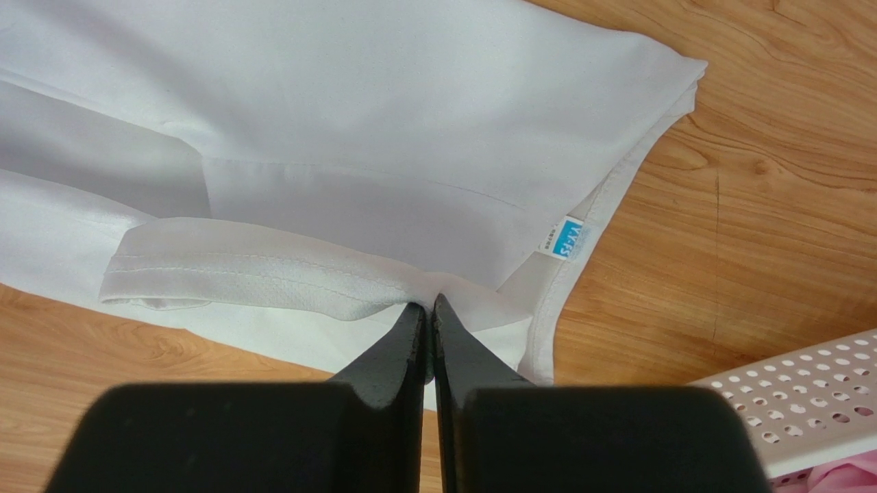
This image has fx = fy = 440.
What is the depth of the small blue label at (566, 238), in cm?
24.4
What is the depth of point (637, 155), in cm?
23.5
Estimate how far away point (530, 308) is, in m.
0.26
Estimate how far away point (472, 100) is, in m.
0.22
